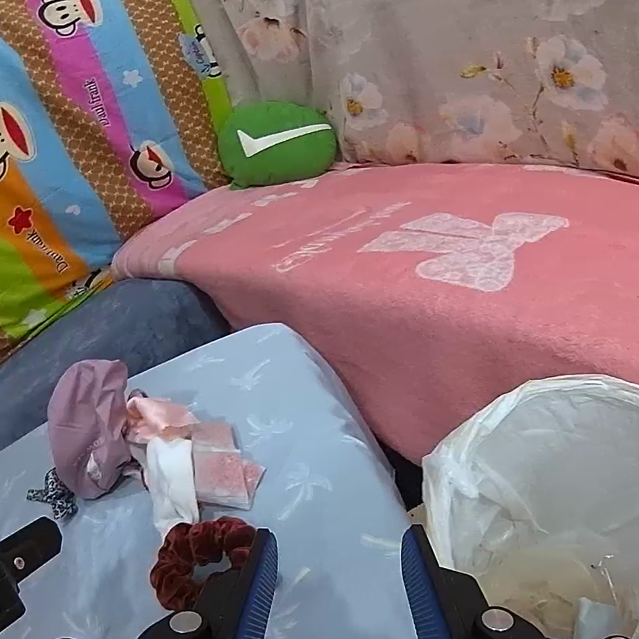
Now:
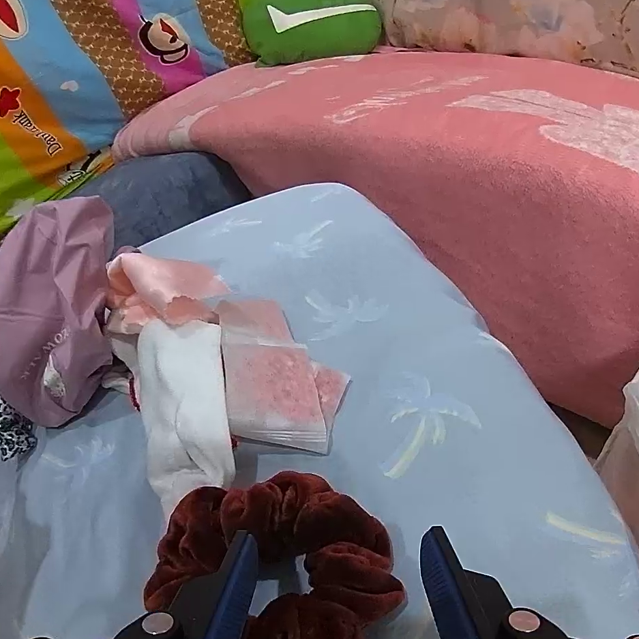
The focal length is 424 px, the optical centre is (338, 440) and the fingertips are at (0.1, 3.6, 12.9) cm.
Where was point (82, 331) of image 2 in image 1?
[113, 441]
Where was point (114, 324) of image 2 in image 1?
[131, 437]
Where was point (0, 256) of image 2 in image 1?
[58, 389]
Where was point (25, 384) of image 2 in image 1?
[74, 471]
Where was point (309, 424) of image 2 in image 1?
[238, 494]
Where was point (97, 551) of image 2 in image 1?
[122, 568]
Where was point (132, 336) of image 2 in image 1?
[143, 445]
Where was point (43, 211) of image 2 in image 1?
[85, 366]
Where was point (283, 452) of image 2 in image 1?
[225, 509]
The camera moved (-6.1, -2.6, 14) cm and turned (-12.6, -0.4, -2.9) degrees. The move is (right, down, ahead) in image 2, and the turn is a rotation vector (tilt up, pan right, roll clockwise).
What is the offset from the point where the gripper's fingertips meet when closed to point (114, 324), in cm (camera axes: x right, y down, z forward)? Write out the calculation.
Same point in image 1: (131, 437)
Lens distortion: too large to triangulate
Depth by eye: about 18.2 cm
Right of the camera: about -11.0 cm
Down from the camera: about -5.7 cm
From the fingertips = (right, down, depth) - fingertips = (-11.0, -5.7, 18.2) - (0.1, 3.6, 12.9) = (-11.1, -9.3, 5.3) cm
Would closing now pinch that exact spot? no
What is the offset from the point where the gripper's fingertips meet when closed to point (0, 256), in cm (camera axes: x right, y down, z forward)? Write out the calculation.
Same point in image 1: (58, 389)
Lens distortion: too large to triangulate
Depth by eye: about 15.5 cm
Right of the camera: about -18.0 cm
Down from the camera: about -9.8 cm
From the fingertips = (right, down, depth) - fingertips = (-18.0, -9.8, 15.5) - (0.1, 3.6, 12.9) = (-18.1, -13.4, 2.6) cm
Would closing now pinch that exact spot? no
